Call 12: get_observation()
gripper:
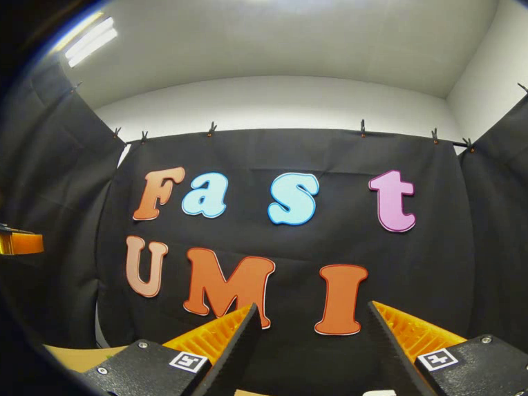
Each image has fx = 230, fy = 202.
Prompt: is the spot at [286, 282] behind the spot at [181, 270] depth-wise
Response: nope

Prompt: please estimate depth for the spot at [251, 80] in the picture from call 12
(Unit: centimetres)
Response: approx. 171.4 cm

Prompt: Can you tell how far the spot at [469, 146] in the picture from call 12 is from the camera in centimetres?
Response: approx. 59.0 cm

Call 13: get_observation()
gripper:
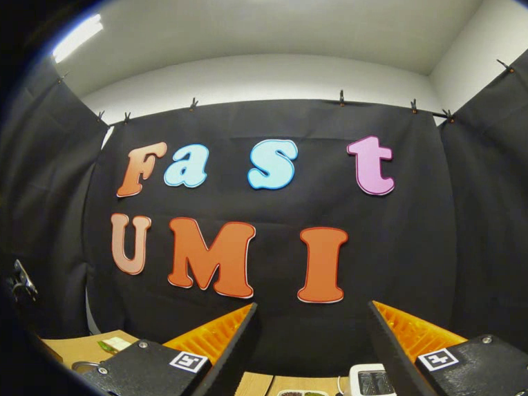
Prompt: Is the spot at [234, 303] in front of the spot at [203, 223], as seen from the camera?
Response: yep

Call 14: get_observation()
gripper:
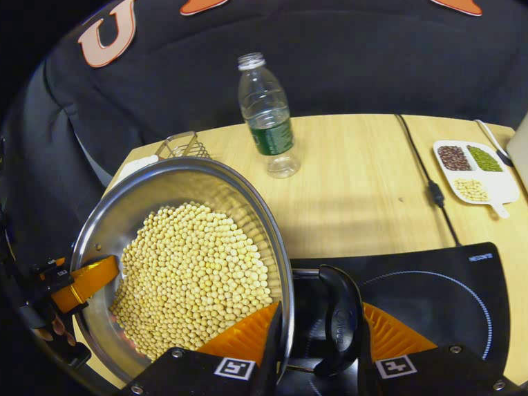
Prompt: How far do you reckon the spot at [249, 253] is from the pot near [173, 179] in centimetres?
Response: approx. 11.5 cm

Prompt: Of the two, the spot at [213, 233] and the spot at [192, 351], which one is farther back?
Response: the spot at [213, 233]

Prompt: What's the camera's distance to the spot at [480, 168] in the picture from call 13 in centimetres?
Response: approx. 45.6 cm

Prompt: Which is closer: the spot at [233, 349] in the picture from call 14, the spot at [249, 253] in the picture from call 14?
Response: the spot at [233, 349] in the picture from call 14

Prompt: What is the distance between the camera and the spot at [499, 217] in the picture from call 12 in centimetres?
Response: approx. 39.0 cm

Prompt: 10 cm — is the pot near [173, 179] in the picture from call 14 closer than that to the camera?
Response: nope

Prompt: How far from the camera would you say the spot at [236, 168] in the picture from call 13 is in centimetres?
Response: approx. 77.2 cm

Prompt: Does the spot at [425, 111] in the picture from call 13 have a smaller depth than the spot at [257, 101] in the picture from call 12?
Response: yep

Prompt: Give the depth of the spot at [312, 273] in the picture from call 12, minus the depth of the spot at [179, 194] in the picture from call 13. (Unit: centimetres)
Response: -18.5 cm

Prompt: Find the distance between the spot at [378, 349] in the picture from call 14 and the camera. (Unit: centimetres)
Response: approx. 6.6 cm

